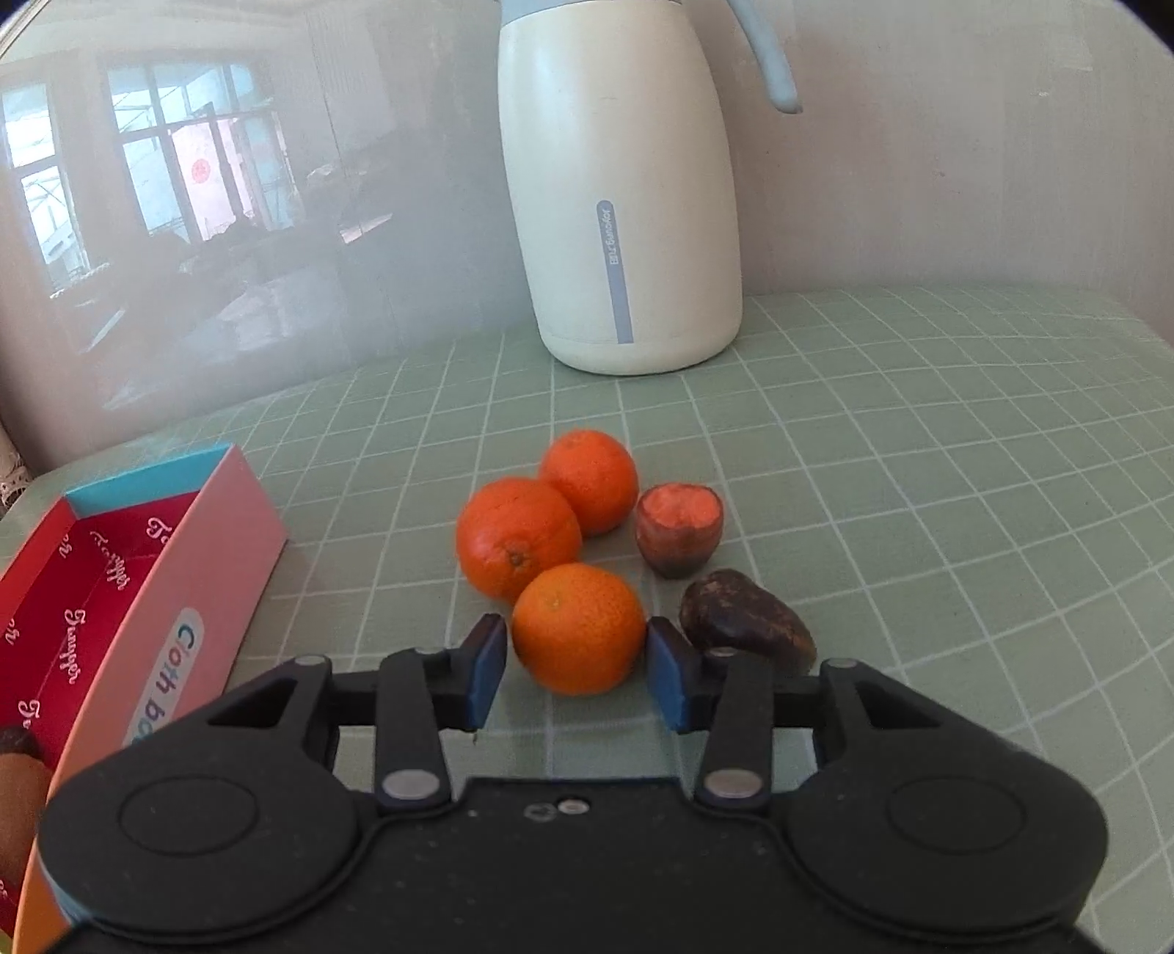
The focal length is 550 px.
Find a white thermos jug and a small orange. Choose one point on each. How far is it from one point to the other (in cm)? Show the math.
White thermos jug: pixel (613, 133), depth ≈ 21.5 cm
Small orange: pixel (577, 624), depth ≈ 11.9 cm
Difference in the image plane ≈ 20.0 cm
Depth difference = 21.5 − 11.9 = 9.6 cm
Distance = √(difference in the image plane² + depth difference²) = √(20.0² + 9.6²) = 22.2 cm
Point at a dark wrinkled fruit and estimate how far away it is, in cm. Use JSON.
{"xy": [727, 607], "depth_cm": 13.0}
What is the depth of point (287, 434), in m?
0.325
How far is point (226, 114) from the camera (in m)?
0.278
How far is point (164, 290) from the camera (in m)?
0.361
